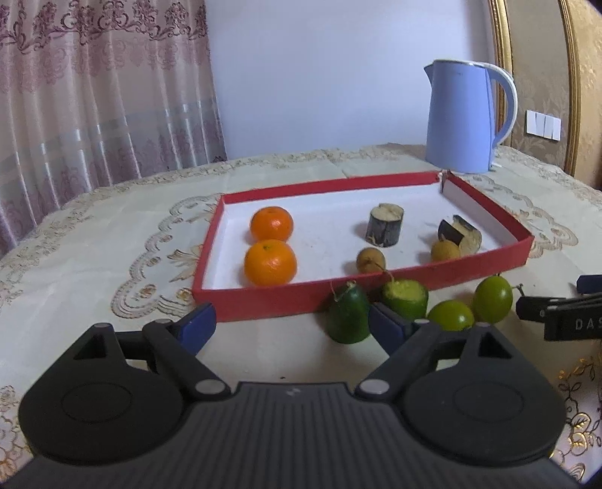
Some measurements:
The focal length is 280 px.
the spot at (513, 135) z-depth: 29.6 inches
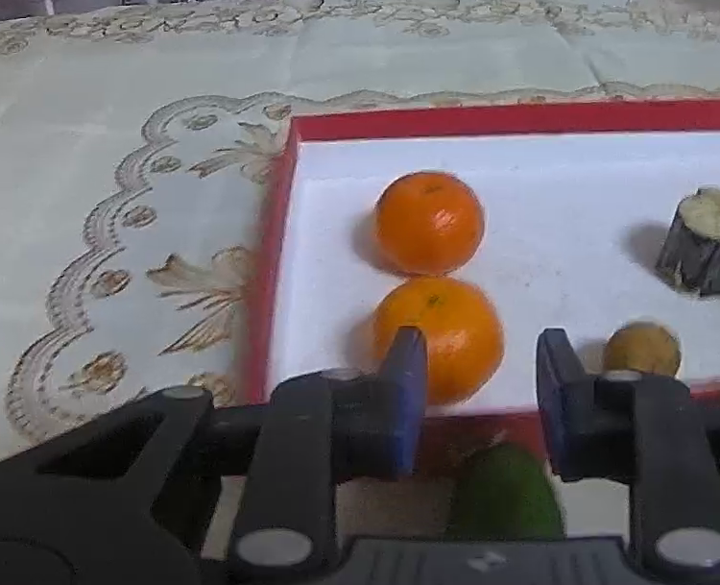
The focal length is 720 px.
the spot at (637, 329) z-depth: 8.9 inches
